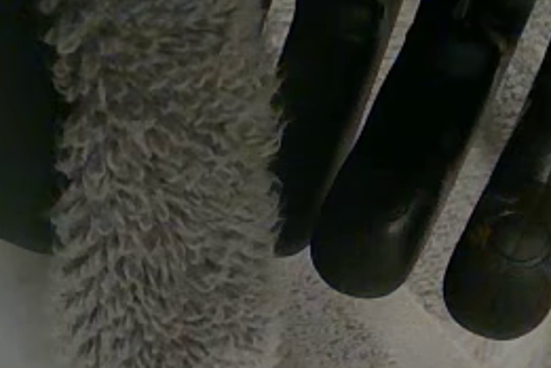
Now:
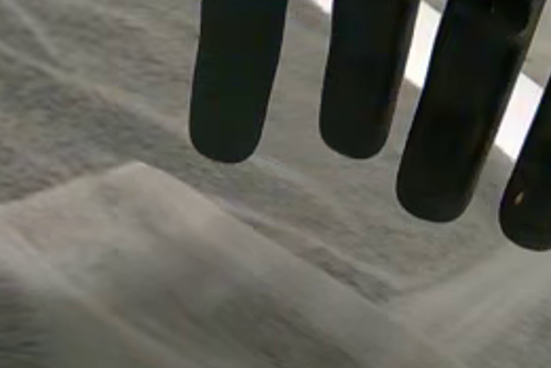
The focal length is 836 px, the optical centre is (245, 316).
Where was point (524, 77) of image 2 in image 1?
out of view
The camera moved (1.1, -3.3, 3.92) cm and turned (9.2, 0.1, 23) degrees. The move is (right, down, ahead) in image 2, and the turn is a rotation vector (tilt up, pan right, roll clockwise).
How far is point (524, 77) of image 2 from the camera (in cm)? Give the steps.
In image 1: out of view, so can't triangulate
Depth ≈ 61.9 cm
